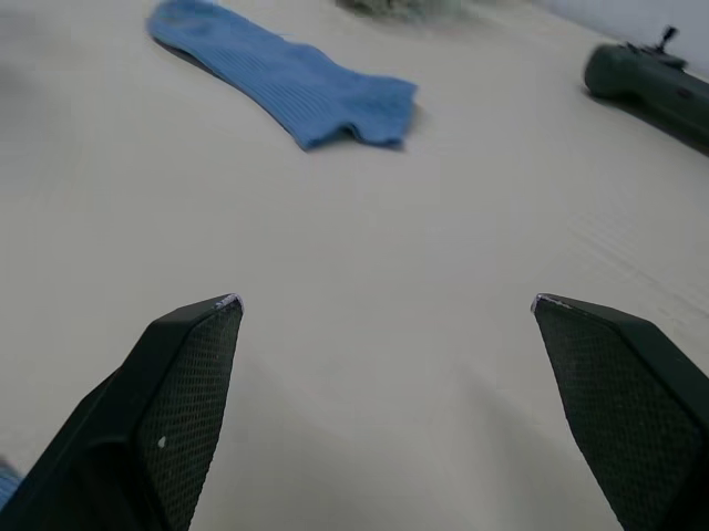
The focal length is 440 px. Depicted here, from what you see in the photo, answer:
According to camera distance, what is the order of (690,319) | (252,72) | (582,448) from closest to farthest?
(582,448), (690,319), (252,72)

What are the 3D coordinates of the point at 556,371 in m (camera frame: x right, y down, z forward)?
(0.045, 0.024, 0.095)

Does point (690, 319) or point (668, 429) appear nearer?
point (668, 429)

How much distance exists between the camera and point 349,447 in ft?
0.406

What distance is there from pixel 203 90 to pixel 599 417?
0.273 metres

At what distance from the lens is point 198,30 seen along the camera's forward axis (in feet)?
1.055

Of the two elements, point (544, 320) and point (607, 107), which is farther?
point (607, 107)

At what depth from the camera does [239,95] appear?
0.272 m

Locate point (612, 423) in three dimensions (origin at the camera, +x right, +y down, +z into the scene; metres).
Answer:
(0.044, 0.027, 0.073)

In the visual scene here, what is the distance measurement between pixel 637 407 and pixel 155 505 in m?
0.073

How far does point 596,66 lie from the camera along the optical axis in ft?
1.237

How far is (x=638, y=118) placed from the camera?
39.0cm

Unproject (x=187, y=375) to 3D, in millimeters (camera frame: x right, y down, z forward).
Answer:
(-27, 18, 70)

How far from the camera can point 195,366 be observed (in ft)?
0.241

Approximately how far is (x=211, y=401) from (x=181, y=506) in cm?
1.9

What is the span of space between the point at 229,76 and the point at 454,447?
0.258 m

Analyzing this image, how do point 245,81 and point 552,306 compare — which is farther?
point 245,81

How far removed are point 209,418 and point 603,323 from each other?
0.241 feet

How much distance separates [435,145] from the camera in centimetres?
27.6

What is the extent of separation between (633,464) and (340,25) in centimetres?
41.2

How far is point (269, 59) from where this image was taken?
30.9cm

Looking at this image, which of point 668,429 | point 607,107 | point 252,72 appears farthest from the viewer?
point 607,107

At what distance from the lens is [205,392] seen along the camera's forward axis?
0.079 meters
